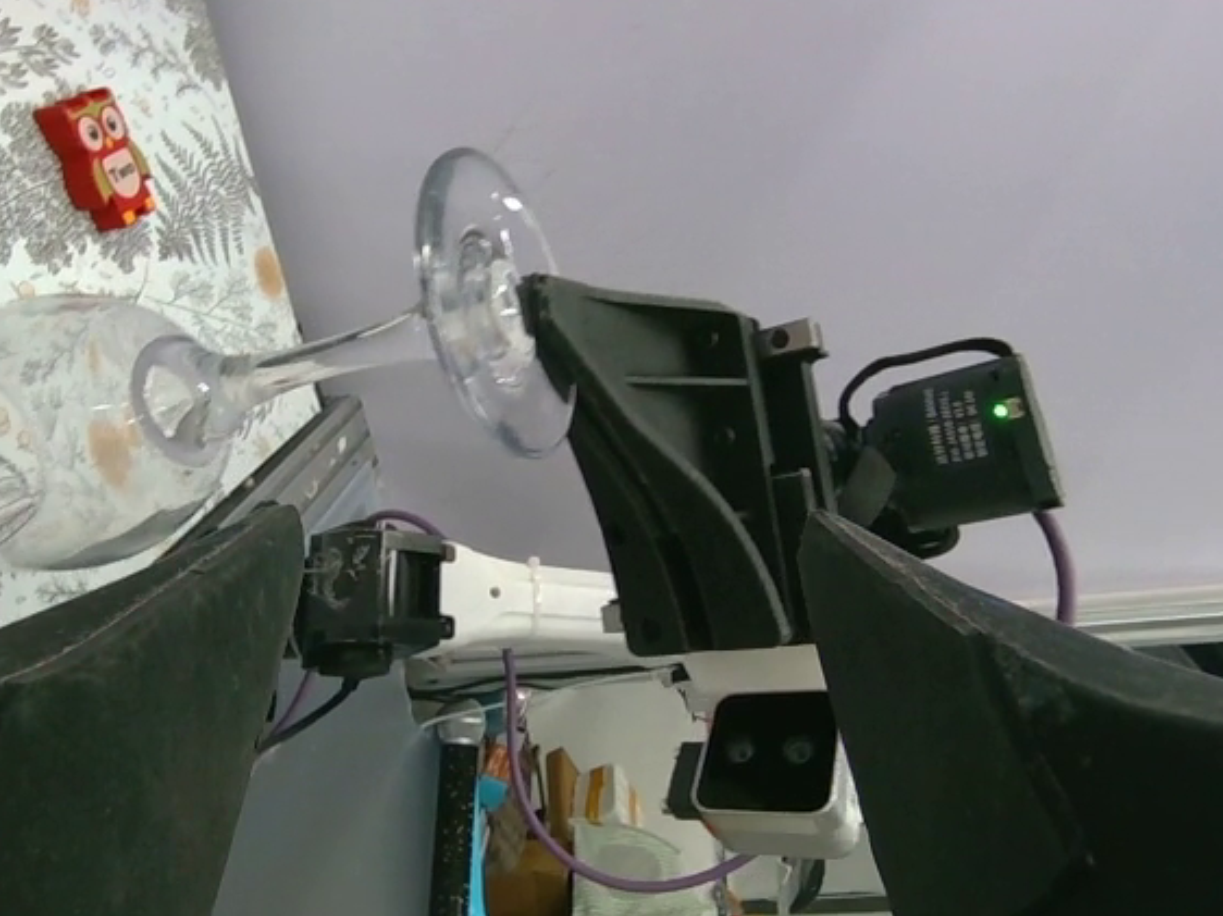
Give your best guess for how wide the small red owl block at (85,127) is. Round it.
Just about 4 cm.
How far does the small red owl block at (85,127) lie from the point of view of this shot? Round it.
Its depth is about 45 cm.
